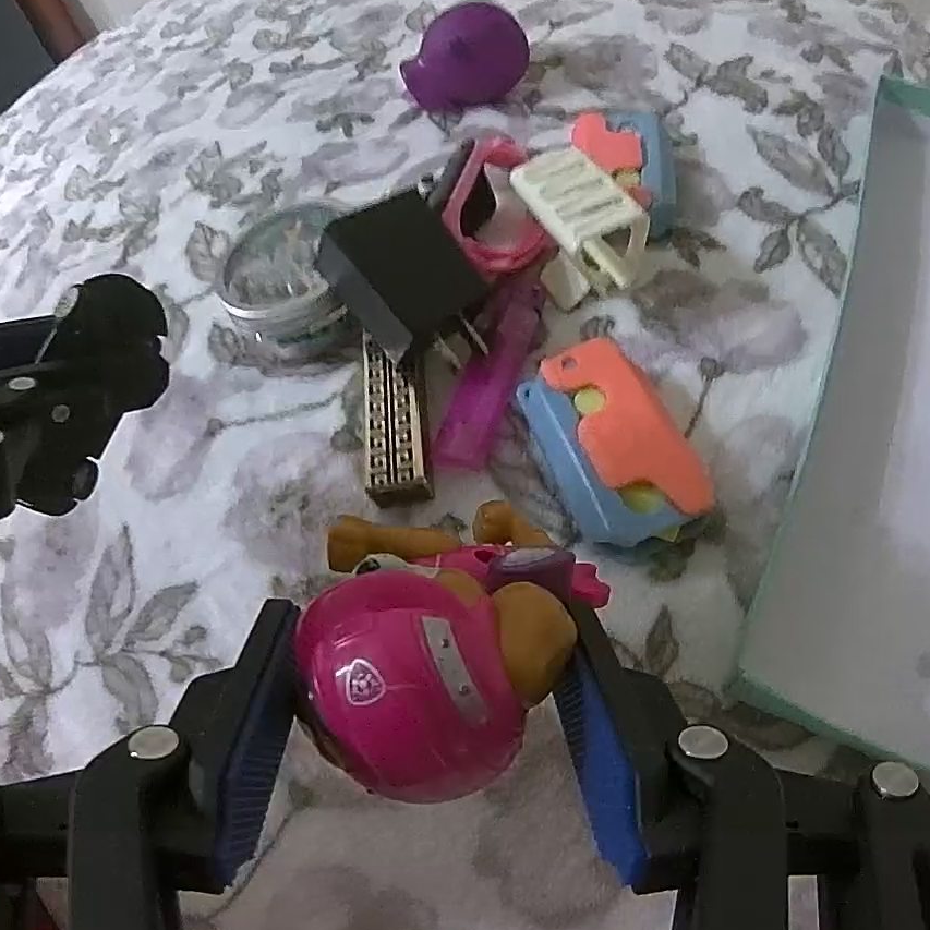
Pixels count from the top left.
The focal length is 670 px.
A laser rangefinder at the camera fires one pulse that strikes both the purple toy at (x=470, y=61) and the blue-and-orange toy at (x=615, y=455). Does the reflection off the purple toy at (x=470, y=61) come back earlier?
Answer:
no
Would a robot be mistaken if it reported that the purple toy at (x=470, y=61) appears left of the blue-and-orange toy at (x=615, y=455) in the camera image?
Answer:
no
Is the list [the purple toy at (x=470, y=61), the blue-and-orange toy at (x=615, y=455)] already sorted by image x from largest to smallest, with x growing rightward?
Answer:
no
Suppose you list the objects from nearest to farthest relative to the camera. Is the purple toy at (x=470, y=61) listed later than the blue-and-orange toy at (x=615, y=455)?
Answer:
yes
